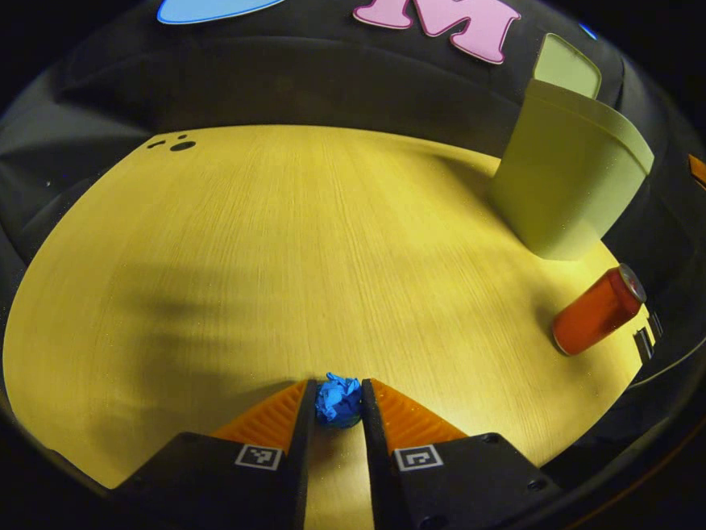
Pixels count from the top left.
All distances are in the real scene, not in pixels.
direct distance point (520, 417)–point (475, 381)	6cm
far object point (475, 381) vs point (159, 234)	point (159, 234)
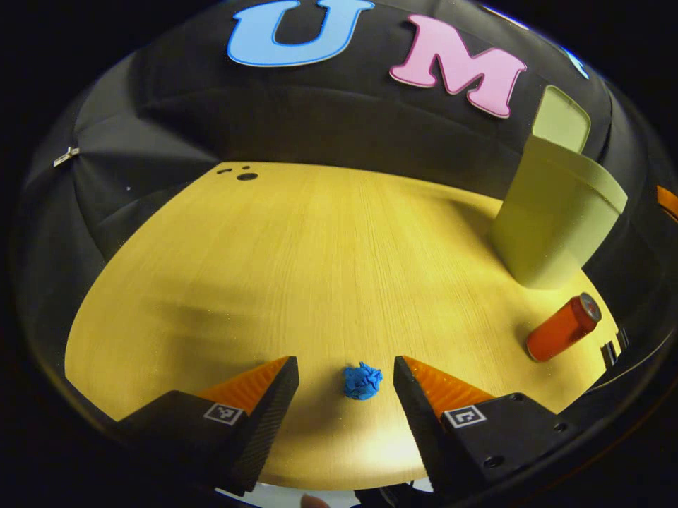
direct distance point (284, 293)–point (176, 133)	60cm
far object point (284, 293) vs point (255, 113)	point (255, 113)
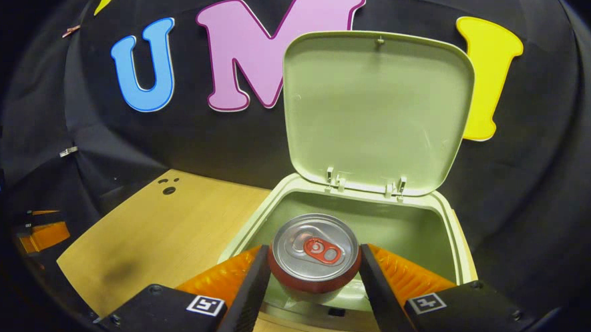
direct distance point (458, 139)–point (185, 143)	67cm
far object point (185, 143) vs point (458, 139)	point (185, 143)
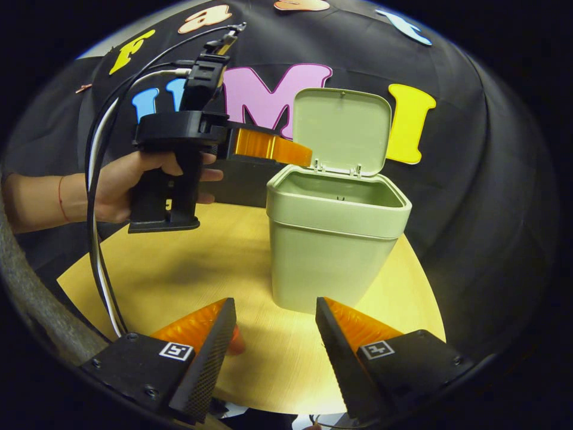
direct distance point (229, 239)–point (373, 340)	55cm
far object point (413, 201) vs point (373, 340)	point (413, 201)
